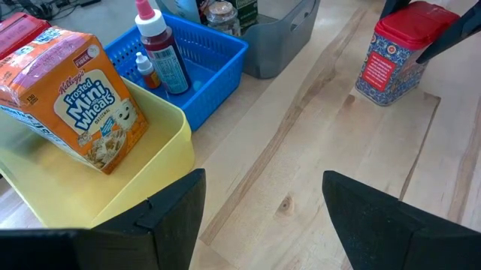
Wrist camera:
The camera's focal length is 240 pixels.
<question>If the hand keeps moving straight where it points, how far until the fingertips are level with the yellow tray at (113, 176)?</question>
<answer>To be level with the yellow tray at (113, 176), the gripper must still advance 127 mm.</answer>
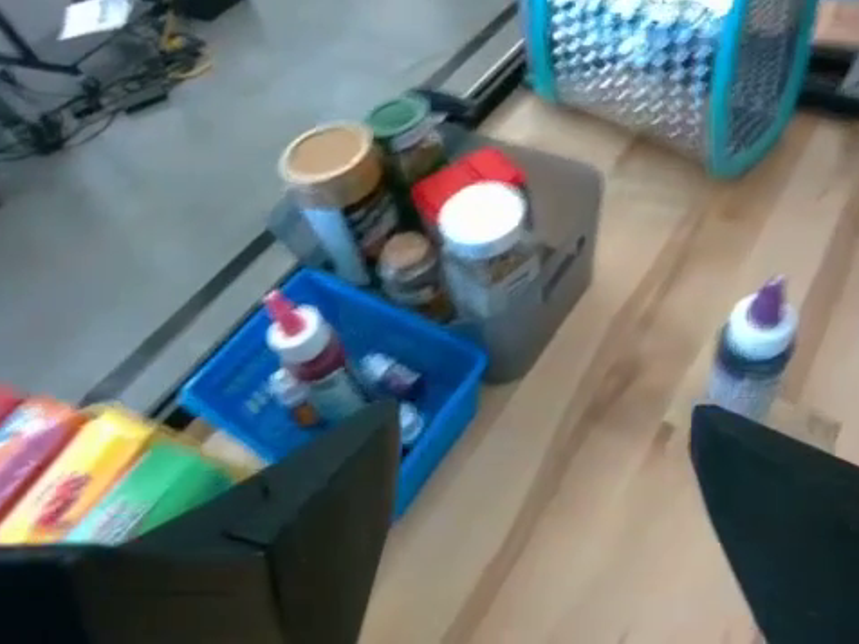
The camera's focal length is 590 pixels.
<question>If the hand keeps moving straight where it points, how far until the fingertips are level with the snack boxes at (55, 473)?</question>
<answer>To be level with the snack boxes at (55, 473), the gripper must still advance 104 mm.</answer>
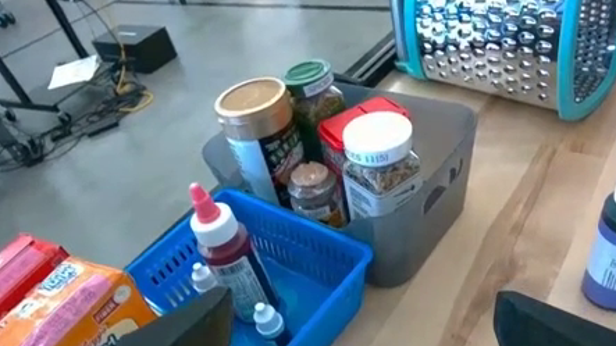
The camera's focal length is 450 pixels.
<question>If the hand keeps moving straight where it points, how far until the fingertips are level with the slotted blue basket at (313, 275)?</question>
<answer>To be level with the slotted blue basket at (313, 275), the gripper must still advance 220 mm.</answer>
